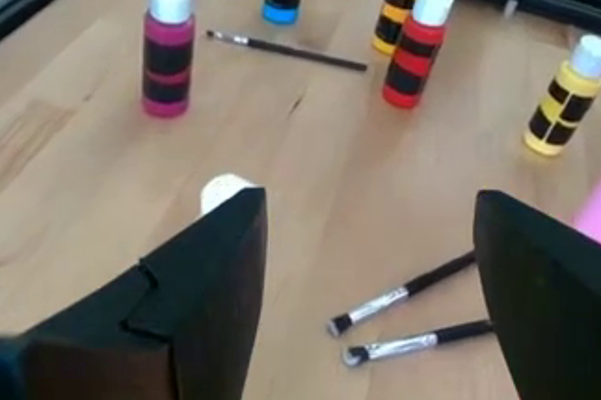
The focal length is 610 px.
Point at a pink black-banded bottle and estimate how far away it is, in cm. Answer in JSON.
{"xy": [168, 43], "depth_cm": 39.5}
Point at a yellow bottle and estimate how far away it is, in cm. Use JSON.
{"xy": [577, 80], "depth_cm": 44.4}
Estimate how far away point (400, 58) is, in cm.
47.6
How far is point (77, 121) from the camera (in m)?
0.414
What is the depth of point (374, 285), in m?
0.360
